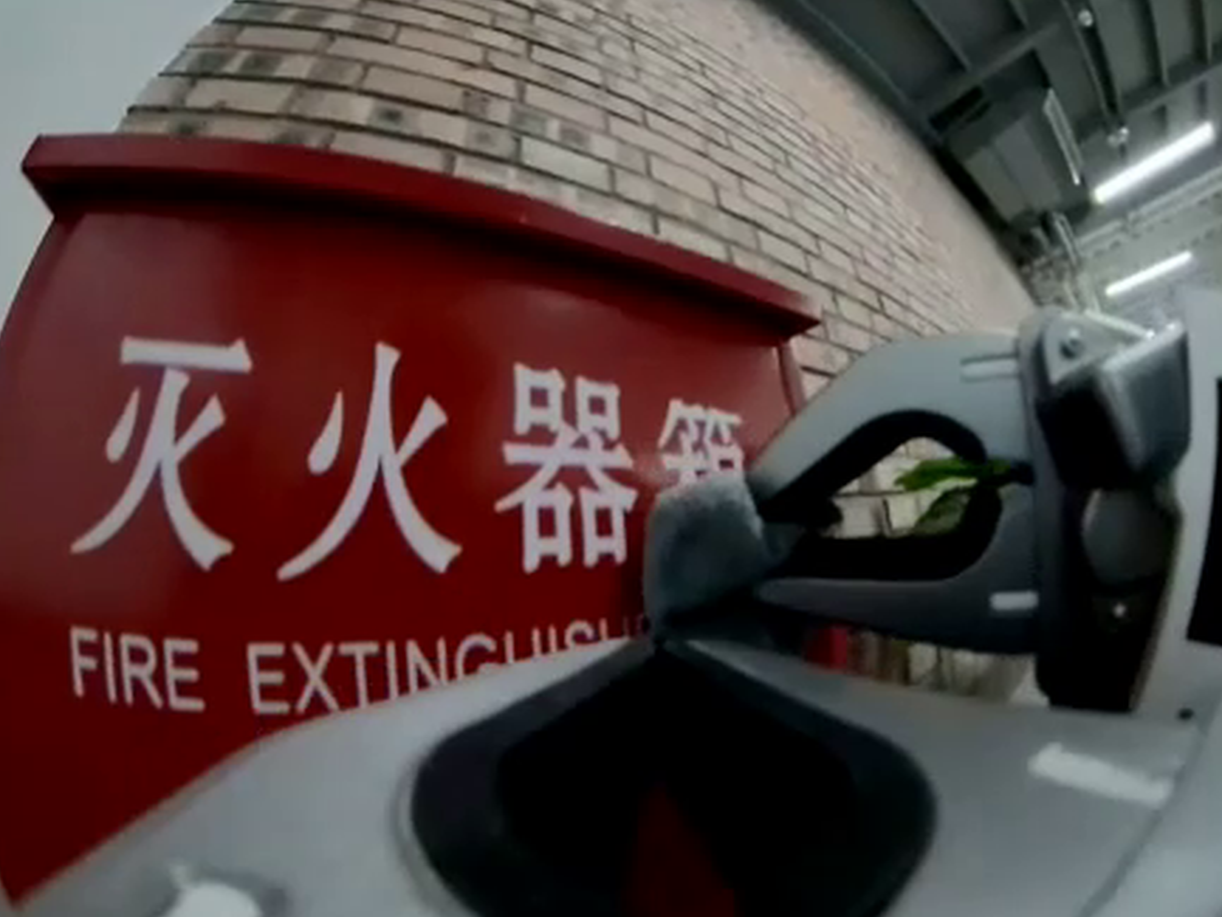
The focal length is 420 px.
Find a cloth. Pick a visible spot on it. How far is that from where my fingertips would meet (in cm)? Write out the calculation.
Where the fingertips would meet: pixel (664, 627), depth ≈ 11.0 cm
Cloth: pixel (706, 548), depth ≈ 12.6 cm
Forward = object depth − fingertip depth = 12.6 − 11.0 = 1.6 cm
Right of the fingertips ≈ 1.4 cm
Down from the fingertips ≈ -1.8 cm
Straight-line distance = √(forward² + right² + down²) = √(1.6² + 1.4² + (-1.8)²) = 2.8 cm
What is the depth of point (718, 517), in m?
0.125
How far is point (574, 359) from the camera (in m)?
0.149
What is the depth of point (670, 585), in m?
0.130
